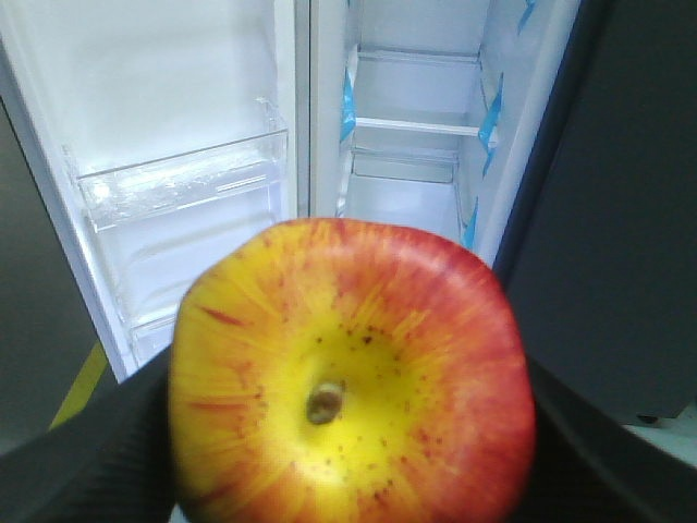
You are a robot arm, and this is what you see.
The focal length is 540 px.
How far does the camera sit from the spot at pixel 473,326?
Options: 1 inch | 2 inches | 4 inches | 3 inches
4 inches
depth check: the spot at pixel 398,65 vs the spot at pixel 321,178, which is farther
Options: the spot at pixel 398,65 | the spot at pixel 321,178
the spot at pixel 398,65
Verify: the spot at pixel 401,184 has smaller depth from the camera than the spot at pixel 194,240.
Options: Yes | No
No
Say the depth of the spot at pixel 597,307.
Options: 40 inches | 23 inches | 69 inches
40 inches
